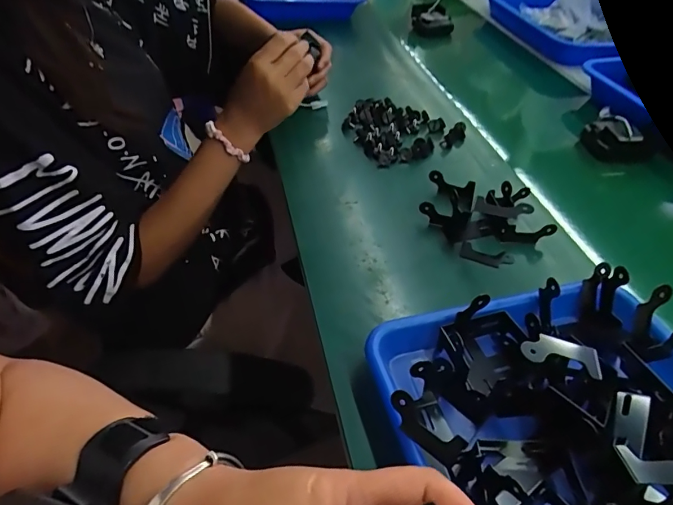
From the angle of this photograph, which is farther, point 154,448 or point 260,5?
point 260,5

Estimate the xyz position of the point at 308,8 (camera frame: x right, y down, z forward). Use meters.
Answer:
(-0.059, -0.513, 0.950)

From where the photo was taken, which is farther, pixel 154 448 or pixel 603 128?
pixel 603 128

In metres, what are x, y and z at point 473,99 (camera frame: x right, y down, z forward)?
(0.407, -0.456, 1.348)

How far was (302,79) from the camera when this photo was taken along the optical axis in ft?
1.81

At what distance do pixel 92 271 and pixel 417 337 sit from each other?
41.5 centimetres

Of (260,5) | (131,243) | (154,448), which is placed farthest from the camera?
(260,5)

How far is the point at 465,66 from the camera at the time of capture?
1.24m

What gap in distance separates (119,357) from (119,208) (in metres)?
0.18

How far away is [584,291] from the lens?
15.76 inches

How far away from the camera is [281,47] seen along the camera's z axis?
523mm

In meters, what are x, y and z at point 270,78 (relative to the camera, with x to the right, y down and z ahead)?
(-0.074, -0.197, 0.512)

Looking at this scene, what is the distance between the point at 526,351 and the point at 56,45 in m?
0.62

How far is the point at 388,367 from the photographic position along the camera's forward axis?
360 mm

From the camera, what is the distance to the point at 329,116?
0.67 m

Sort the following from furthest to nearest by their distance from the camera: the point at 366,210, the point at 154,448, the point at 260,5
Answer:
the point at 260,5 > the point at 366,210 > the point at 154,448

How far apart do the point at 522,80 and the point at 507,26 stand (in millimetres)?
181

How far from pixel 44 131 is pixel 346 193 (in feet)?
1.18

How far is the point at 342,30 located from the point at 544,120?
48.3cm

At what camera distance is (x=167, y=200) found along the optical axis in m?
0.56

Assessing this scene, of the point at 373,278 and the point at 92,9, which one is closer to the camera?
the point at 373,278

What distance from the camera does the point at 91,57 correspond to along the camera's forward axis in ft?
1.91

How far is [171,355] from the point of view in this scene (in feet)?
1.82
